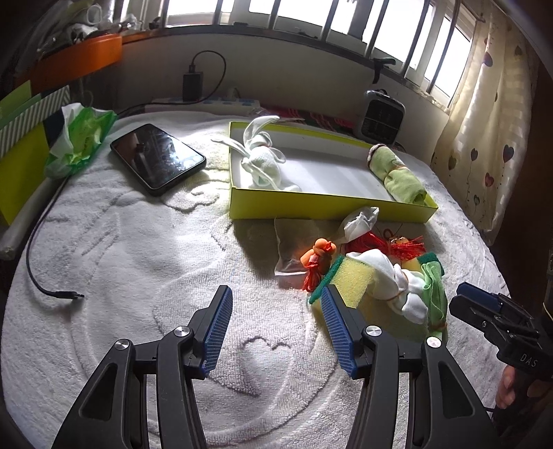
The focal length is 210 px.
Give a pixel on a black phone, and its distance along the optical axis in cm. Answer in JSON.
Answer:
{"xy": [157, 159], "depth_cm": 20.9}

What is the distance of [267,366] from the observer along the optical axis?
0.117m

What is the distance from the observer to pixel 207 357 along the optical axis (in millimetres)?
69

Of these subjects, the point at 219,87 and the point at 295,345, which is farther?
the point at 219,87

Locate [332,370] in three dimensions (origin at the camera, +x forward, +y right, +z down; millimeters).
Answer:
(121, 39, 92)

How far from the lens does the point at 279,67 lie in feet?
1.364

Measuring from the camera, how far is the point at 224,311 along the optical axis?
0.100 meters

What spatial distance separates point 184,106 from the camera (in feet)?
1.133

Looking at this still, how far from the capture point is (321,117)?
0.511 meters

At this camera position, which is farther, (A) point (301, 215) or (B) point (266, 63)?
(B) point (266, 63)

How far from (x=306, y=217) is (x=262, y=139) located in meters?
0.101

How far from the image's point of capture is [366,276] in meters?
0.140

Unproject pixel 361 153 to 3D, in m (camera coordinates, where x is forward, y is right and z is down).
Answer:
(0.319, 0.144, -0.138)

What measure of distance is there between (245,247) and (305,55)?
0.525 m

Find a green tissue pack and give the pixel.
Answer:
(80, 138)

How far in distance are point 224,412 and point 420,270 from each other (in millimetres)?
190

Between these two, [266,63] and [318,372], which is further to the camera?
[266,63]

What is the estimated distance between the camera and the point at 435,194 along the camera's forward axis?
1.155ft

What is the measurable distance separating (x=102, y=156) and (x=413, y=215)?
0.434 metres
